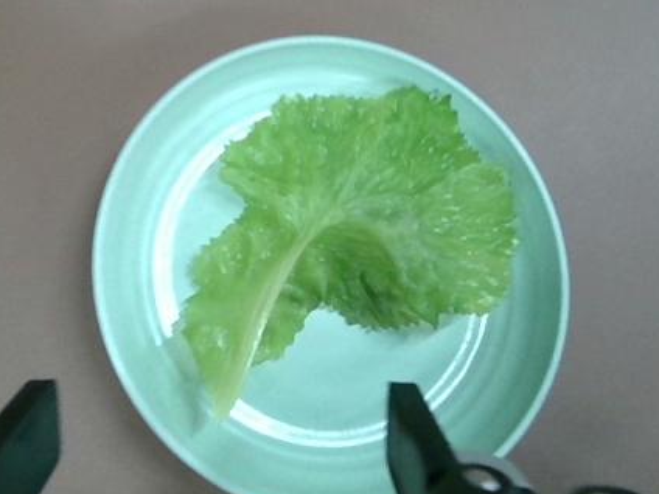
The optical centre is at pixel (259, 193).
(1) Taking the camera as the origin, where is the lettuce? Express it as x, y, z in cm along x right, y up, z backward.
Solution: (4.7, -1.1, -24.1)
